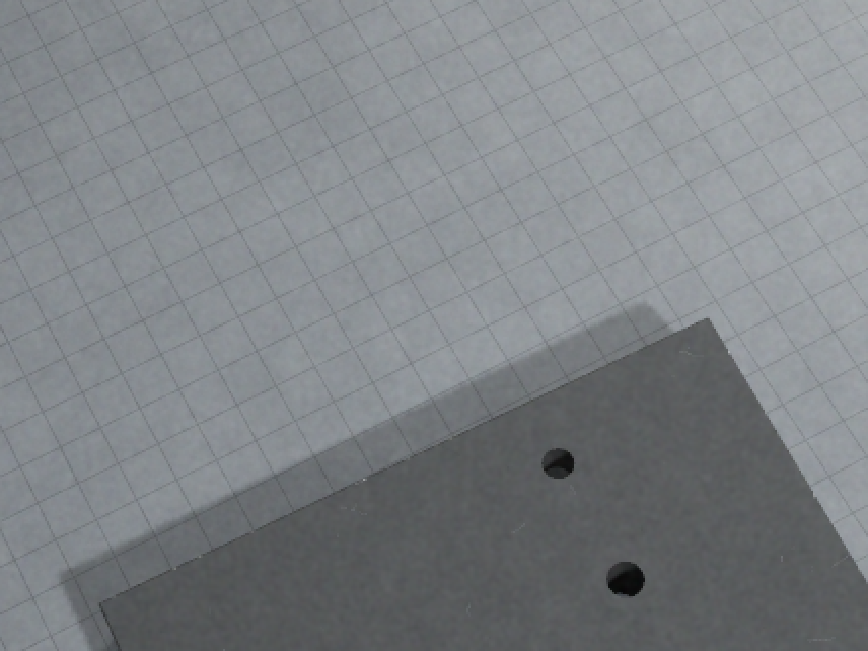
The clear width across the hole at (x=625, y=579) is 8 millimetres.
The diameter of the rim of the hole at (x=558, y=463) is 7 millimetres.
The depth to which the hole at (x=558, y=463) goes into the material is 12 millimetres.
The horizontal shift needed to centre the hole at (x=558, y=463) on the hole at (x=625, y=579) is 32 millimetres.
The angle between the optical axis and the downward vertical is 25 degrees.
